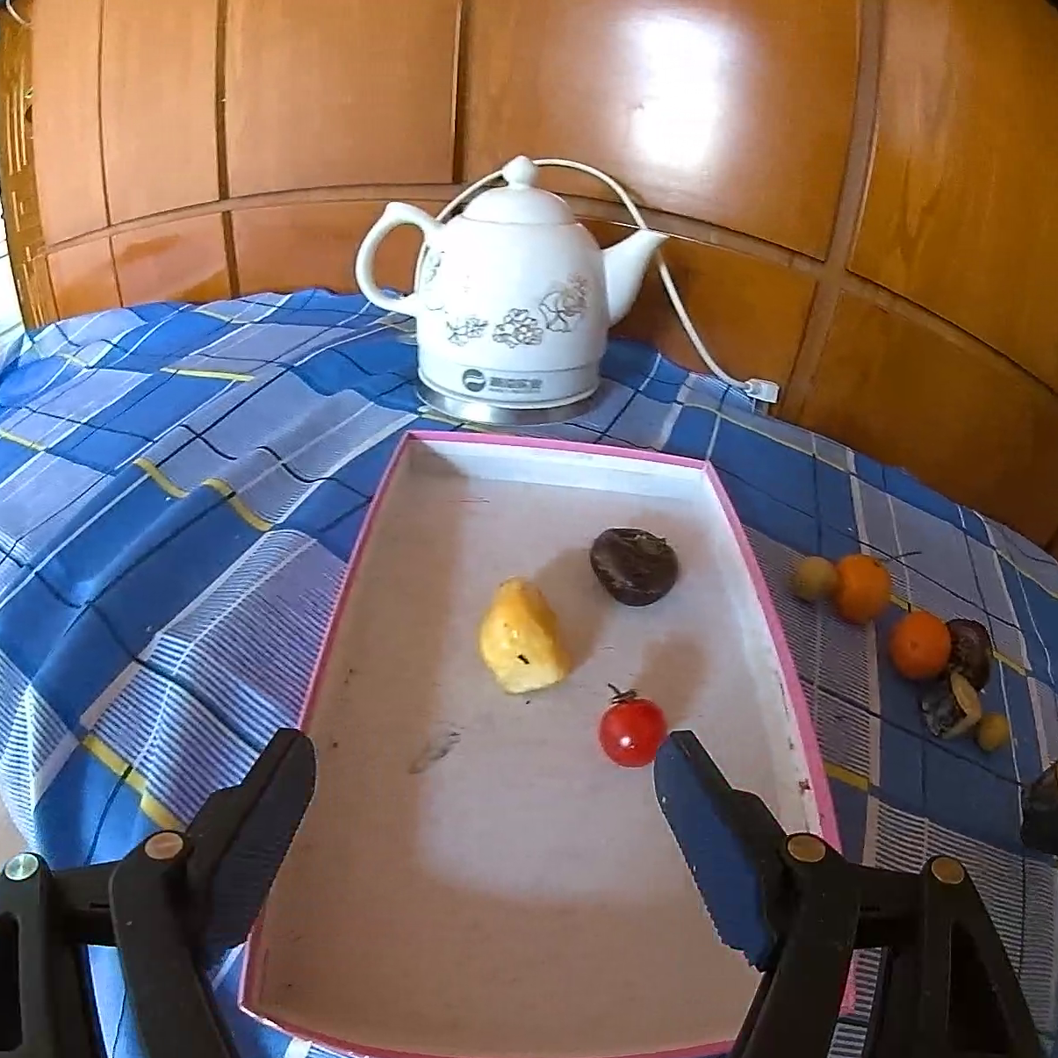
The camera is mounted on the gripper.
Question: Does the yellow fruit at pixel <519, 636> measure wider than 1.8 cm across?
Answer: Yes

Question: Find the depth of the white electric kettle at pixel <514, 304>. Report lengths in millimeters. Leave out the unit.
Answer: 324

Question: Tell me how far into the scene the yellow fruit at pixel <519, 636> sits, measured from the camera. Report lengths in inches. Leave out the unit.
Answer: 8

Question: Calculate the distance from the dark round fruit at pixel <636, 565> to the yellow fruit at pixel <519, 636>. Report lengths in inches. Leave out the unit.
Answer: 3

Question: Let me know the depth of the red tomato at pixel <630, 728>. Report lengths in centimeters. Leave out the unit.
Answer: 18

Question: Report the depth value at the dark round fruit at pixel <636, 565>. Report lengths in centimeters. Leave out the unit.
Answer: 25

